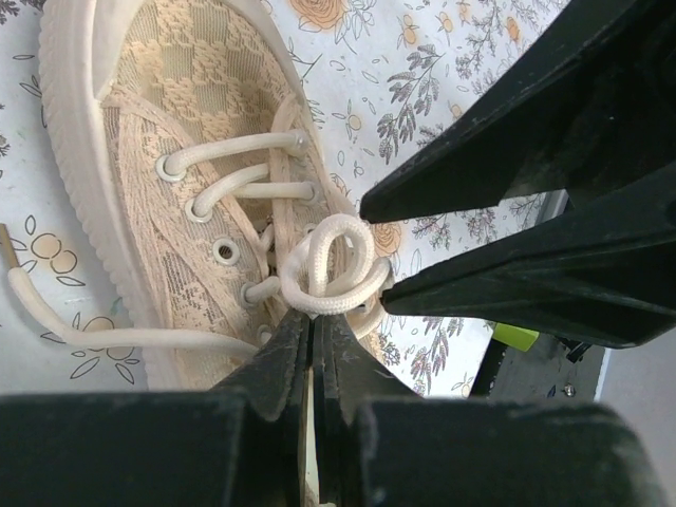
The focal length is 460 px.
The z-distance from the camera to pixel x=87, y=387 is 6.4 inches.
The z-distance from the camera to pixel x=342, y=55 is 10.4 inches.
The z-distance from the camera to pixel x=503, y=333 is 12.2 inches.
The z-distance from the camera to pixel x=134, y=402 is 1.3 inches.
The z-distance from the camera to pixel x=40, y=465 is 1.1 inches.
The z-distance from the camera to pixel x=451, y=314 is 5.5 inches.
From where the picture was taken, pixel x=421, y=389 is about 10.5 inches away.
